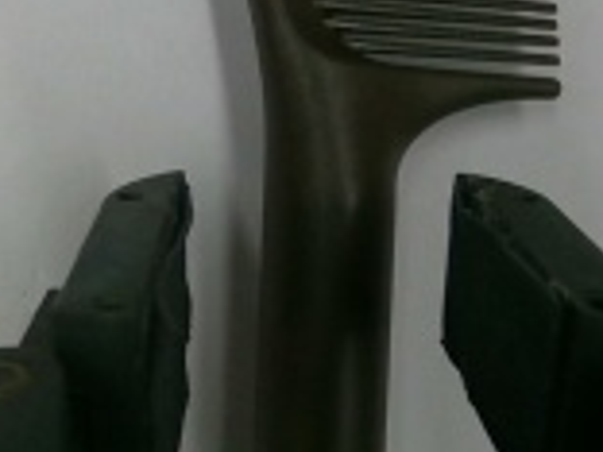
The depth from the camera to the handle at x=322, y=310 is 10 cm.
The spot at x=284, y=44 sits 10 cm from the camera.
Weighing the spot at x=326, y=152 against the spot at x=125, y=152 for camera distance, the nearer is the spot at x=326, y=152.
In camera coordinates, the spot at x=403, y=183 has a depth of 13 cm.
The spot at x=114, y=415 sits 7 cm from the camera.
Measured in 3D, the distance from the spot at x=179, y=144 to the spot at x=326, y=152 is 3 cm.
